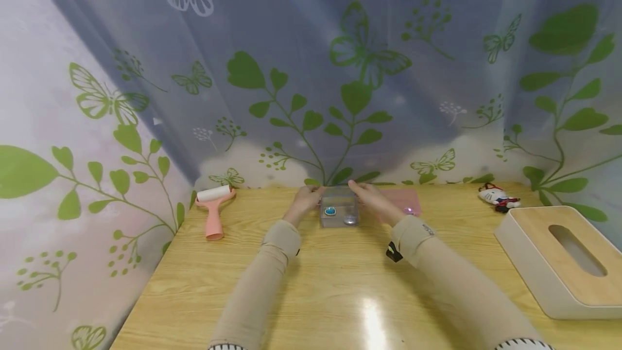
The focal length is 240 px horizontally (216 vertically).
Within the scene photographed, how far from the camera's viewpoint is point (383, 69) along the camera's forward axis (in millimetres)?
487

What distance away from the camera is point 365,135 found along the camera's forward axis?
0.59 m

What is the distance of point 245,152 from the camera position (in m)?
0.69

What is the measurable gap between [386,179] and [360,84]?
338mm

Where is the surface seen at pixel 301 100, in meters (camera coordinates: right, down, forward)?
(-0.021, -0.180, 0.534)

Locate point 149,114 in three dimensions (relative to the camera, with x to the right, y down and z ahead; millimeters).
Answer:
(-413, -173, 625)

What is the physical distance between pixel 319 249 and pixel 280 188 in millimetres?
285

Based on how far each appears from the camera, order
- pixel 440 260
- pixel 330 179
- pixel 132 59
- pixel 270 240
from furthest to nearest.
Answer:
pixel 330 179 > pixel 132 59 > pixel 270 240 > pixel 440 260

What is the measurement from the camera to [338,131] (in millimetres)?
587

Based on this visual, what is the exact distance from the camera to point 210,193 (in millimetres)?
757

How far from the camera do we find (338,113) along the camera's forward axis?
544mm

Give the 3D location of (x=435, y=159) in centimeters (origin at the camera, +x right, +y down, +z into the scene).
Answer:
(32.5, -4.4, 63.6)

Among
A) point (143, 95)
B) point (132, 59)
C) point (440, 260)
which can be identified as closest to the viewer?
point (440, 260)

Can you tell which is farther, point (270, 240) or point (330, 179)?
point (330, 179)

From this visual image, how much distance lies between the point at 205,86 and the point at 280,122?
181 mm

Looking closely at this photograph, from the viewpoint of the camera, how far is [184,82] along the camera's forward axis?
1.770 feet

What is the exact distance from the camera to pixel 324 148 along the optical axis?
2.087 ft

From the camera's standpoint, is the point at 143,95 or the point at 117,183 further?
the point at 143,95

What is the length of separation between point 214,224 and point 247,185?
0.18m

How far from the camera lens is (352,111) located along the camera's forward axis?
53.9 cm

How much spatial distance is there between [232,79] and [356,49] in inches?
10.19

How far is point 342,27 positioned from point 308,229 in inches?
20.08

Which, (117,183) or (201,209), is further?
(201,209)
